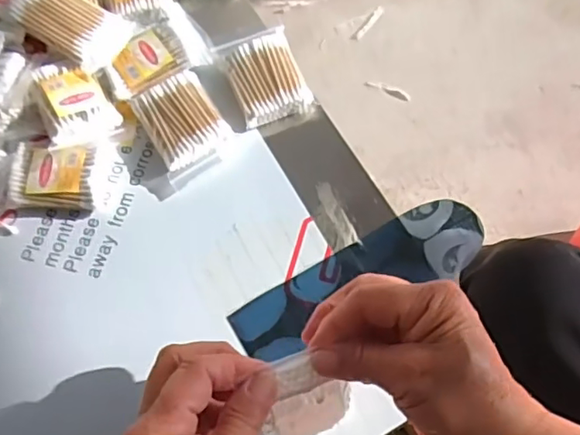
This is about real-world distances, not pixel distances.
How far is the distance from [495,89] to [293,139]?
664 millimetres

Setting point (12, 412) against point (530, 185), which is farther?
point (530, 185)

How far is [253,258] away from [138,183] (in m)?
0.116

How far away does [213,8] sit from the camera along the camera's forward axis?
1.765 ft

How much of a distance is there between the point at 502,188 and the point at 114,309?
0.686 m

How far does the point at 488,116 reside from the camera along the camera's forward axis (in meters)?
0.986

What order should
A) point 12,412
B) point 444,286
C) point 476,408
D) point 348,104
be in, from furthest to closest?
point 348,104 > point 12,412 > point 444,286 > point 476,408

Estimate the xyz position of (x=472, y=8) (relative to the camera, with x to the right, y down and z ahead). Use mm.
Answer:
(346, -396, 1080)

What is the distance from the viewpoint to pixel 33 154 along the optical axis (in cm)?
47.4

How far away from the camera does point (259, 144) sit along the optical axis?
0.473 meters

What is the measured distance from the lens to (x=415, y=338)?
28.6 centimetres

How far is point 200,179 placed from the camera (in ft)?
1.533

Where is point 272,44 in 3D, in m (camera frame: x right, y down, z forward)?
(-0.015, -0.147, 0.492)

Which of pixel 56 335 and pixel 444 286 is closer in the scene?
pixel 444 286

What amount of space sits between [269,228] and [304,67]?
681 mm

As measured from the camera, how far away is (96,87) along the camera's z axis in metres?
0.496

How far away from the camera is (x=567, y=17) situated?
1032mm

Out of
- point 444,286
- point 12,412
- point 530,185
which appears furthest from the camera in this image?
point 530,185

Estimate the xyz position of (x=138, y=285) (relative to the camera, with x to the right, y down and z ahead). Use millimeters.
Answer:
(-113, 51, 441)

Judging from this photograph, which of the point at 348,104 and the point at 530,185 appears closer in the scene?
the point at 530,185

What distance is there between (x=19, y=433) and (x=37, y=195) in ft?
0.569

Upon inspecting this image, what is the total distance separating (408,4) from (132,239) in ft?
2.778

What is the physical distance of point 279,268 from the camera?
0.432 meters
